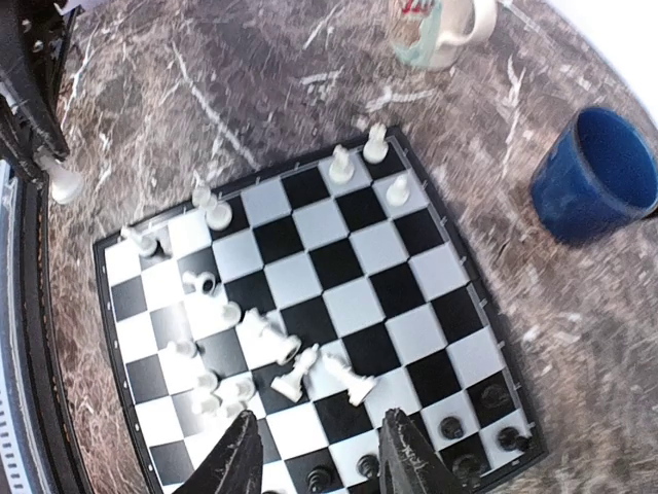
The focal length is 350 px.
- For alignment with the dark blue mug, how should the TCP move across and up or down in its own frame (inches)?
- 6.8 inches right / 2.0 inches up.
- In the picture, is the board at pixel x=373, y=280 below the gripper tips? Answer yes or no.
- No.
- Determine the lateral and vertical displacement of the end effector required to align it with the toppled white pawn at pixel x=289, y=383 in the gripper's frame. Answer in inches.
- 0.7 inches left / 2.8 inches down.
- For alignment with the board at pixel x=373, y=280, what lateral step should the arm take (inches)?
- 1.4 inches right.
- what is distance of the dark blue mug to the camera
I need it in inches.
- 6.8 inches.
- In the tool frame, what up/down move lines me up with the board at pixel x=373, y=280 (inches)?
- 1.3 inches down.
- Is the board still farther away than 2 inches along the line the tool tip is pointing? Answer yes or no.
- Yes.
